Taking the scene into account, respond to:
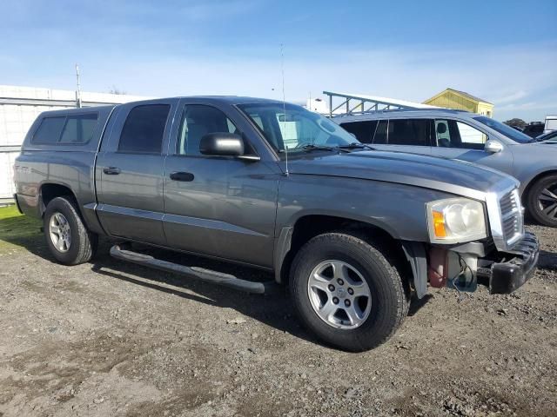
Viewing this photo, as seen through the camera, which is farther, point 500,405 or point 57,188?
point 57,188

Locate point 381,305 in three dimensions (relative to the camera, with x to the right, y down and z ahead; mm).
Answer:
(702, 661, 3279)

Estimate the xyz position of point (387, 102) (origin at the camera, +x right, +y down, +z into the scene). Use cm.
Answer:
(373, -364, 1642)

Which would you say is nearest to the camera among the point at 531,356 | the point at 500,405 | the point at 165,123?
the point at 500,405

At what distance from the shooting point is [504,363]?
3.26 m

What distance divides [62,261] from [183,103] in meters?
2.66

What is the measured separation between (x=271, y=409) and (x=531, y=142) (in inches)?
269

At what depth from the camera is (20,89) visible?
12539 mm

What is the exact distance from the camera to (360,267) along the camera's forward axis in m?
3.35

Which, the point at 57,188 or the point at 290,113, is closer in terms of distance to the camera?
the point at 290,113

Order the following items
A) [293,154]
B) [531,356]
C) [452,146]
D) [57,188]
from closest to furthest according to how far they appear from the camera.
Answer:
[531,356], [293,154], [57,188], [452,146]

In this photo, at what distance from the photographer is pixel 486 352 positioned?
3430 mm

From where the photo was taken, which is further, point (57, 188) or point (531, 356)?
point (57, 188)

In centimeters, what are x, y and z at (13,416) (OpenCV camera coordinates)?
(-154, 121, 280)

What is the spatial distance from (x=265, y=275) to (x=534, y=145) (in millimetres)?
5115

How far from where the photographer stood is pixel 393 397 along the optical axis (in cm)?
290

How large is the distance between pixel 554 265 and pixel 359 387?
134 inches

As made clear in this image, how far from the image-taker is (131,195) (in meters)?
4.76

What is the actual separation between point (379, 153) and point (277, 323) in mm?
1677

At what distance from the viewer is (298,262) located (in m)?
3.62

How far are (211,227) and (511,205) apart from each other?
238 cm

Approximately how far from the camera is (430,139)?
819 cm

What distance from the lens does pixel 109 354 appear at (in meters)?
3.56
